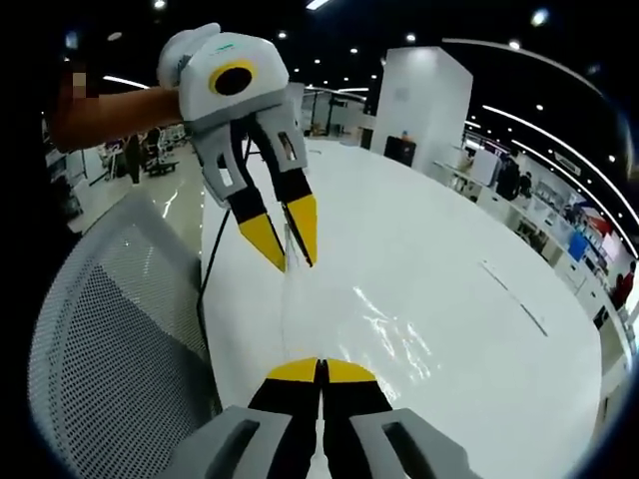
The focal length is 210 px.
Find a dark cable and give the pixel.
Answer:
(208, 264)

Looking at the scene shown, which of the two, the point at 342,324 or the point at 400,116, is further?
the point at 400,116

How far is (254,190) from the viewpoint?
14.7 cm

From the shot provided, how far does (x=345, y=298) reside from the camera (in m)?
0.294

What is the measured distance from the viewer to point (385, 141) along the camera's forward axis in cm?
246.9

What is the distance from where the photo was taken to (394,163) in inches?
51.41

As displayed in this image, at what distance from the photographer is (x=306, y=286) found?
30.3 cm

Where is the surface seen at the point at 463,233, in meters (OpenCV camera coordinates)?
(0.457, -0.073, 0.553)

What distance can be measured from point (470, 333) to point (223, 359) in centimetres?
35.2

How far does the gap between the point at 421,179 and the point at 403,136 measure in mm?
1662

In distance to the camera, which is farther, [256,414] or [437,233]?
[437,233]

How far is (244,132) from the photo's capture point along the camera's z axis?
0.147 meters

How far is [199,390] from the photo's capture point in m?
0.169

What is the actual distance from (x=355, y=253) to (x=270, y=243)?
255 millimetres

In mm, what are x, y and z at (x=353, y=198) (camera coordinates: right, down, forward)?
(102, -173, 608)

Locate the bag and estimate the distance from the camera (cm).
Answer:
(369,324), 26.2 cm

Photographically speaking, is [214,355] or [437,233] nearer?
[214,355]

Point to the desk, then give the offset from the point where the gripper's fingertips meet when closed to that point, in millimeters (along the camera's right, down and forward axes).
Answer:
(479, 339), offset (245, 80, 118)

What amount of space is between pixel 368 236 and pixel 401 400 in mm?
332

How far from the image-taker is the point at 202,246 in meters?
0.346
